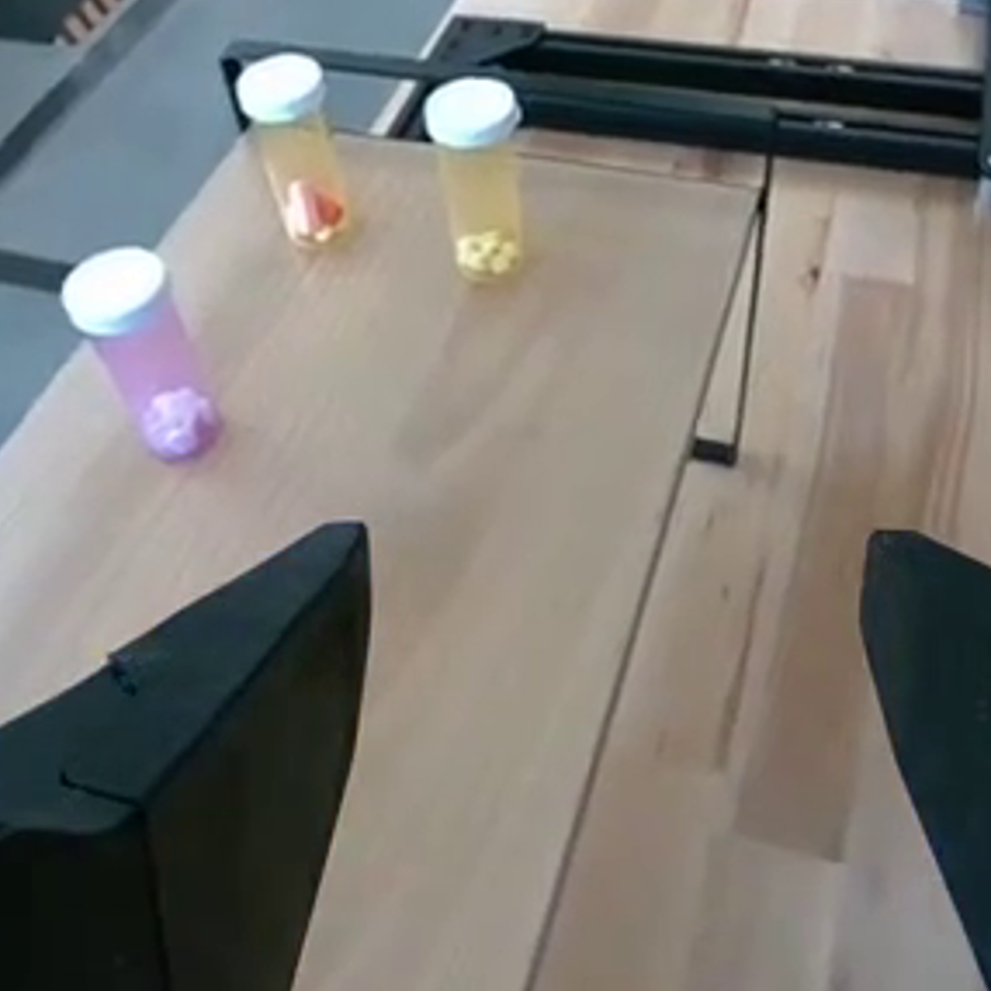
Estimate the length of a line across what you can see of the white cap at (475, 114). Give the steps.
Actual size ~ 2.9 cm
Endpoints: (424, 114), (521, 114)
Size in the image = 521 - 424 = 97 px
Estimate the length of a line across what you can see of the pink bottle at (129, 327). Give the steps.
Actual size ~ 6.2 cm
Endpoints: (102, 253), (177, 458)
Size in the image = sqrt((177 - 102)**2 + (458 - 253)**2) = 218 px
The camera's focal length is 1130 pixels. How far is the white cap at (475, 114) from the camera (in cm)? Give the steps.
Distance from the camera = focal length * actual size / size in the image = 1130 * 2.9 / 97 = 33.8 cm
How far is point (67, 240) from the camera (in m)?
1.984
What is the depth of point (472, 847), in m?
0.243
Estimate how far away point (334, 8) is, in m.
2.420
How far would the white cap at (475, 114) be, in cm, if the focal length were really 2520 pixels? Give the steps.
Distance from the camera = focal length * actual size / size in the image = 2520 * 2.9 / 97 = 75.3 cm
